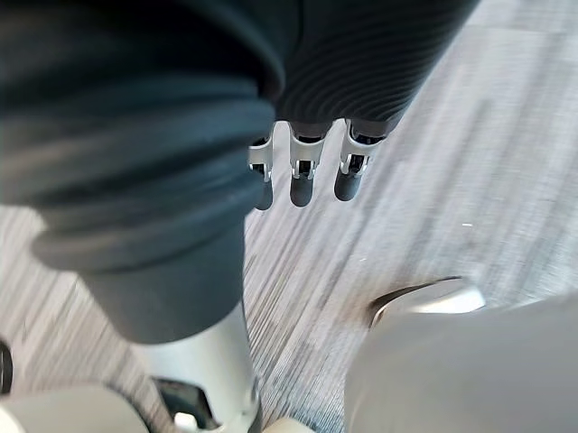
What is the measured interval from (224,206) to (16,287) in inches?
59.29

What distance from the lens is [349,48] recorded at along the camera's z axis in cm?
6.1

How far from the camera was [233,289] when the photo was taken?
74 mm

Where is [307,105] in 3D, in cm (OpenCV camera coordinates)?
(0.7, -3.6, 8.1)

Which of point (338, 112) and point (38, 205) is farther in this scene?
point (338, 112)

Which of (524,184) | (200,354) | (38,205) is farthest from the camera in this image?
(524,184)

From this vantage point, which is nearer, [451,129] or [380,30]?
[380,30]

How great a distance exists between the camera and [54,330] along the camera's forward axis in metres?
0.926

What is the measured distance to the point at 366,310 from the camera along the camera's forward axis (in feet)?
1.786

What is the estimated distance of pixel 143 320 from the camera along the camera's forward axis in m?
0.064

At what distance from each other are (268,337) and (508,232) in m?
0.510

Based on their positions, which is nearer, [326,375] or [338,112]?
[338,112]

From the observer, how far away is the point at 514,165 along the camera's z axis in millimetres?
501

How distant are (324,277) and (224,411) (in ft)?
1.700

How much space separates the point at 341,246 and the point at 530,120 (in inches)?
16.66

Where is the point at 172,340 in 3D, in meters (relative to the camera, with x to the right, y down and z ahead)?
(-0.028, 0.028, 0.069)

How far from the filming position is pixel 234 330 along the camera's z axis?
80 millimetres

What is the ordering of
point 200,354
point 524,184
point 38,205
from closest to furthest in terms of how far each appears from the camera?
1. point 38,205
2. point 200,354
3. point 524,184

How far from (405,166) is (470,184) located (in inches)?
4.77

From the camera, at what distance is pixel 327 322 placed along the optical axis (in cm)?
56.8

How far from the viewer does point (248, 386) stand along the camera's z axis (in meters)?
0.092

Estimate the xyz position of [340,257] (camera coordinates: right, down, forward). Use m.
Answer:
(0.124, 0.063, 0.587)

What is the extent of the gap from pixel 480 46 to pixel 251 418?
77.8 centimetres
